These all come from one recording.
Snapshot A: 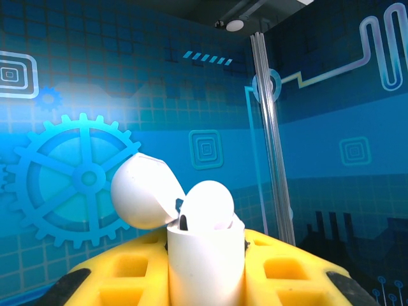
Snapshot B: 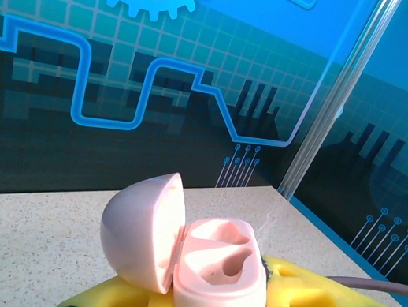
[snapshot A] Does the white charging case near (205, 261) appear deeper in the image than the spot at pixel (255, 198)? no
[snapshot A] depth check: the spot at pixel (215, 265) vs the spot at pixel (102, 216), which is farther the spot at pixel (102, 216)
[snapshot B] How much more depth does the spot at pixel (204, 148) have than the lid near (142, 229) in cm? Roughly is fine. 67 cm
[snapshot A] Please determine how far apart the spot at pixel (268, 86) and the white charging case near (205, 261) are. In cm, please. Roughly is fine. 88 cm
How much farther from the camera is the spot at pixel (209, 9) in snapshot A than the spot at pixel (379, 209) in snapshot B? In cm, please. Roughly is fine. 209 cm
